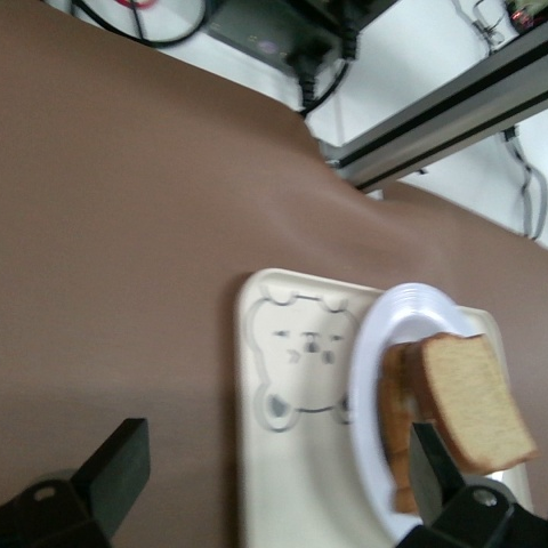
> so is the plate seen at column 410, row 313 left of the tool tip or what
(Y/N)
N
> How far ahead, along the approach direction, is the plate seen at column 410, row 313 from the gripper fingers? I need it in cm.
22.8 centimetres
